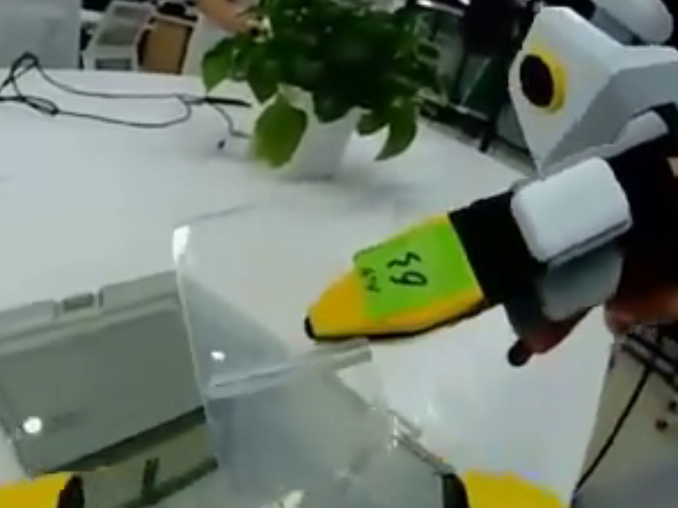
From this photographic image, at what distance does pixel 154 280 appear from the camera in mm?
304

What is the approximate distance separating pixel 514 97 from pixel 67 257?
33.1 centimetres

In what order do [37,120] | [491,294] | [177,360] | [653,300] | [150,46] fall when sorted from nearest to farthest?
[491,294], [653,300], [177,360], [37,120], [150,46]

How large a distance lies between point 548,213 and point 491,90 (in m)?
2.00

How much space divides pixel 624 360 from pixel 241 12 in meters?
2.69

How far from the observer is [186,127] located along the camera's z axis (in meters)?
0.76

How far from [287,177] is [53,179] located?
32.5 cm

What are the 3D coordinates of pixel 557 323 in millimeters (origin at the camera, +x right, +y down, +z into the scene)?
(73, 22, 147)

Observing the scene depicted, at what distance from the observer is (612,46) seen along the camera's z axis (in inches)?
5.67

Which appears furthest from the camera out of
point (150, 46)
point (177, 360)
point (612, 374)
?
point (150, 46)

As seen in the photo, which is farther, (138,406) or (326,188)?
(326,188)

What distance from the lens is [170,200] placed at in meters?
0.49

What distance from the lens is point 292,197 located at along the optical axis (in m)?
0.62

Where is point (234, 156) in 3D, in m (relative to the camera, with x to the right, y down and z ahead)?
(-0.151, -0.145, 0.691)

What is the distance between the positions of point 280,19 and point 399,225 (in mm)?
336

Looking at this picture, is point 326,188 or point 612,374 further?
point 612,374

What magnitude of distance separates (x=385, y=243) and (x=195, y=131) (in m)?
0.70

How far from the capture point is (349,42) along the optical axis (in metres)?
0.59

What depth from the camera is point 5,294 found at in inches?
10.68

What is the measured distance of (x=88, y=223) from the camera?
0.39 m

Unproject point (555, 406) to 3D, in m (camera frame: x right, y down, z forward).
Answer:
(0.204, 0.136, 0.398)

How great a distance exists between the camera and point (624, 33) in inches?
6.00

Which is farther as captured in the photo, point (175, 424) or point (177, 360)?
point (177, 360)
